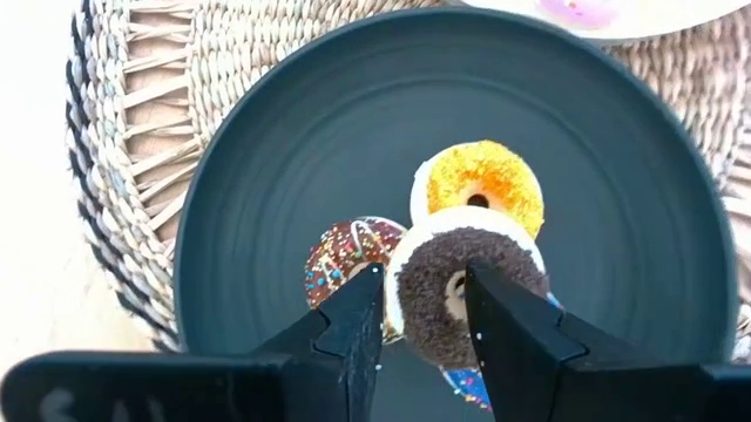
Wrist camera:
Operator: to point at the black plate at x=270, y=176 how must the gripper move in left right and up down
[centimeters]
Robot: left 5.4 centimetres, then up 1.7 centimetres
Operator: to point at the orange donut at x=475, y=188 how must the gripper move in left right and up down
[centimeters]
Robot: right 2.5 centimetres, then up 1.7 centimetres
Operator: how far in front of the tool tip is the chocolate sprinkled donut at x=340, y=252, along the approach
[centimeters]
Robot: about 2.8 centimetres
